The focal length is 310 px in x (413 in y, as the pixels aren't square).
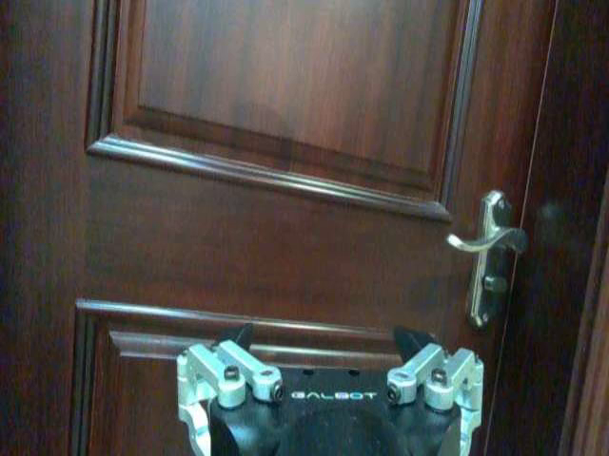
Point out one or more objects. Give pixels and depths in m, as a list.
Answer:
- handle (486, 242): 0.397 m

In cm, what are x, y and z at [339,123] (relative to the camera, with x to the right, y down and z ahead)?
(3.9, -10.2, 38.7)

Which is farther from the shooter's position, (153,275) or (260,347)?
(260,347)

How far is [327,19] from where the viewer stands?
370 mm

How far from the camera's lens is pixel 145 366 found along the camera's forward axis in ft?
1.171

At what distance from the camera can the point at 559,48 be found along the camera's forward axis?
1.392ft

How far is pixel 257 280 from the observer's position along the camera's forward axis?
1.262 feet

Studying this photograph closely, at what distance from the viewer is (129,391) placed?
0.356 meters

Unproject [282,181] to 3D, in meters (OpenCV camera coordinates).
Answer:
(-0.032, -0.046, 0.379)

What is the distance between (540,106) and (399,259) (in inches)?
10.36

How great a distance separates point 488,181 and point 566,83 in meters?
0.133

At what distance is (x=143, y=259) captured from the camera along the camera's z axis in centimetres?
34.8

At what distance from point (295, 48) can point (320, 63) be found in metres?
0.032

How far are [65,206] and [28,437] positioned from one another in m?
0.199

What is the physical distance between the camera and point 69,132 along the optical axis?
31.7 centimetres

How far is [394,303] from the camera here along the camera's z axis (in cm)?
43.6

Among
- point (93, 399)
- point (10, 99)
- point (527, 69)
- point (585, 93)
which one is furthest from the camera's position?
point (527, 69)

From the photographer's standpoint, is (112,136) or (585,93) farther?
(585,93)
